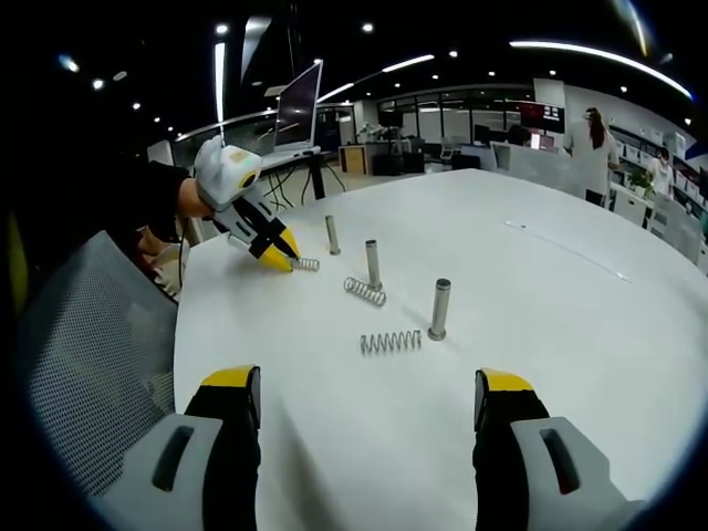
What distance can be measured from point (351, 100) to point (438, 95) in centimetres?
238.7

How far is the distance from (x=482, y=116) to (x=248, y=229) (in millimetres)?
6240

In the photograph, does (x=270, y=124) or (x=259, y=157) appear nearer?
(x=259, y=157)

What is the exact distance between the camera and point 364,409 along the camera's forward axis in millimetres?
147

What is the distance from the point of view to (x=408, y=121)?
5351mm

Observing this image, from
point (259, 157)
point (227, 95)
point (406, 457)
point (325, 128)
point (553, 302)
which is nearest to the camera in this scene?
point (406, 457)

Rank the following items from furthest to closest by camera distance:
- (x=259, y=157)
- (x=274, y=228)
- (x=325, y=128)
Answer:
1. (x=325, y=128)
2. (x=274, y=228)
3. (x=259, y=157)

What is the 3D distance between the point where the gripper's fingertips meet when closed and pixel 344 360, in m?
0.067

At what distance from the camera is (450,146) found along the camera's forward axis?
183.11 inches

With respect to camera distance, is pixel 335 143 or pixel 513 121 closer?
pixel 513 121

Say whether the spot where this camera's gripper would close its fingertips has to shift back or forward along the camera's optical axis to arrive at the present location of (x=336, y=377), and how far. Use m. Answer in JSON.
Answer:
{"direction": "forward", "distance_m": 0.048}

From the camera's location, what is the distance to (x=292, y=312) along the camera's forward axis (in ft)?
0.806

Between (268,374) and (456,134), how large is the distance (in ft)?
20.701

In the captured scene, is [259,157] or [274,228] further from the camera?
[274,228]

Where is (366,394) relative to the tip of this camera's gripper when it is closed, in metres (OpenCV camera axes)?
(-0.001, 0.031, 0.033)

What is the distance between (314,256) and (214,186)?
0.183m

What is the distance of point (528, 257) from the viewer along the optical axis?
0.290m

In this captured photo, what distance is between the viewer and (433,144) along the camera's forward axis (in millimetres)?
5104

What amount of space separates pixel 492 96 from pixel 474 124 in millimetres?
960

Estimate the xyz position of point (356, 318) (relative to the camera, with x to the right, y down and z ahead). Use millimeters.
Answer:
(-6, 48, 231)

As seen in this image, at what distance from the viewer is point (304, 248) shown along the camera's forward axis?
0.380m

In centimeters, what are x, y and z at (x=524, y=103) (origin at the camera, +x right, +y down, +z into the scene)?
(207.6, -214.5, 187.5)

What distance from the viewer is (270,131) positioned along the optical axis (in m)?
4.885

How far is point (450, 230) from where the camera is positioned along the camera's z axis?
0.386 meters

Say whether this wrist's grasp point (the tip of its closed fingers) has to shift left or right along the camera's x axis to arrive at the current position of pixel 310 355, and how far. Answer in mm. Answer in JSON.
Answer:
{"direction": "left", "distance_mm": 51}

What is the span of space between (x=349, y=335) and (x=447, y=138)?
5.835 m

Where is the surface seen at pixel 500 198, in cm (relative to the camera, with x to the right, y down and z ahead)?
(38.0, -19.9, 54.8)
